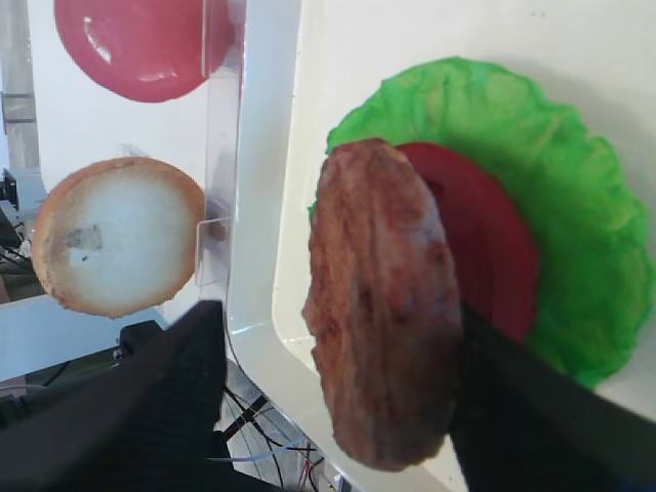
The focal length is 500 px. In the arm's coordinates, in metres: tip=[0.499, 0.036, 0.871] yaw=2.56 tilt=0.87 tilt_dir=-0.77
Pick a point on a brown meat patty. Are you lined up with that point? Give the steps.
Brown meat patty: at (381, 313)
Spot straight below the gripper: (501, 271)
Error right in the image ~ 0.018 m (measured in the arm's xy plane; from this camera angle, the point appears left of the landing spot)
Error up in the image ~ 0.012 m (measured in the arm's xy plane; from this camera angle, the point appears below the landing spot)
Image right, in the arm's axes = (cos(yaw), sin(yaw)) = (cos(2.56), sin(2.56)) = (-0.836, 0.549)
Image up, in the arm's axes = (-sin(yaw), cos(yaw)) = (-0.549, -0.836)
Move = error right * image right + error up * image up = 0.018 * (-0.836, 0.549) + 0.012 * (-0.549, -0.836) = (-0.022, 0.000) m
Goal = tip + move = (0.499, 0.036) + (-0.022, 0.000) = (0.477, 0.036) m
Distance to move = sqrt((-0.022)**2 + 0.000**2) = 0.022 m
Lined up (within 0.02 m)? 0.022 >= 0.02, so no
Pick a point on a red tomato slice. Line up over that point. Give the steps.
Red tomato slice: at (488, 235)
Spot straight below the gripper: (501, 271)
Error right in the image ~ 0.012 m (measured in the arm's xy plane; from this camera angle, the point appears left of the landing spot)
Error up in the image ~ 0.020 m
Image right, in the arm's axes = (cos(yaw), sin(yaw)) = (cos(2.56), sin(2.56)) = (-0.836, 0.549)
Image up, in the arm's axes = (-sin(yaw), cos(yaw)) = (-0.549, -0.836)
Move = error right * image right + error up * image up = 0.012 * (-0.836, 0.549) + 0.020 * (-0.549, -0.836) = (-0.021, -0.010) m
Goal = tip + move = (0.499, 0.036) + (-0.021, -0.010) = (0.478, 0.026) m
Distance to move = sqrt((-0.021)**2 + (-0.010)**2) = 0.023 m
Lined up already (within 0.02 m)? 0.023 >= 0.02, so no
